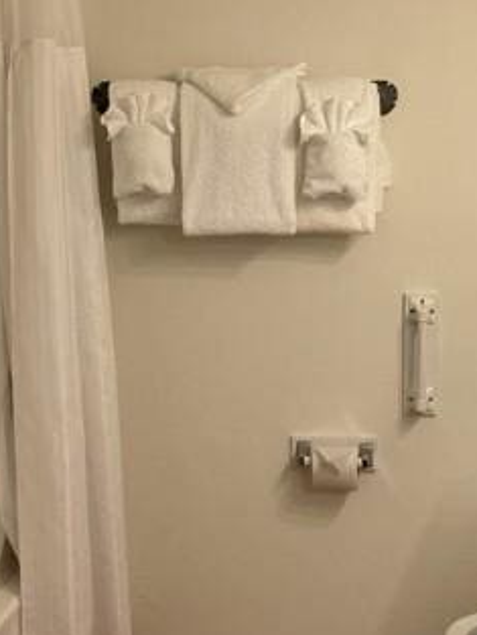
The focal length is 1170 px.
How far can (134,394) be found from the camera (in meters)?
2.83

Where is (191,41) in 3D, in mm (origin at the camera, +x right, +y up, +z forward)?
(-105, 625, 2659)

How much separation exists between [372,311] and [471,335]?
237 millimetres

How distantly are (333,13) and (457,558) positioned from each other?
131cm

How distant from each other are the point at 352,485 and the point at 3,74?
122 centimetres

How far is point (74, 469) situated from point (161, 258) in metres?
0.54

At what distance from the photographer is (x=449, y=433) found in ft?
9.00

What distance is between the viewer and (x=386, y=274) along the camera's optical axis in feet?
8.84

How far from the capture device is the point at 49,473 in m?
2.52

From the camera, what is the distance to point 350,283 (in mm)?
2707

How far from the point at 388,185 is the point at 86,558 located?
1066 mm

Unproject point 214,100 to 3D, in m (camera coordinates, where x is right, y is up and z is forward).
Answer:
(-0.05, 0.47, 2.55)

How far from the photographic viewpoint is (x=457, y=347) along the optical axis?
2.71m

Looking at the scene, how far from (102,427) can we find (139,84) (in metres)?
0.76

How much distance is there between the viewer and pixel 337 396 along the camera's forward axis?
276 centimetres

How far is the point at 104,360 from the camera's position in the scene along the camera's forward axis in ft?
8.53

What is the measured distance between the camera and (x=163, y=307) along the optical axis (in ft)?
9.11

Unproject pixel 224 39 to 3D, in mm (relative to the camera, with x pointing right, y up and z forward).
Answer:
(-31, 628, 2649)
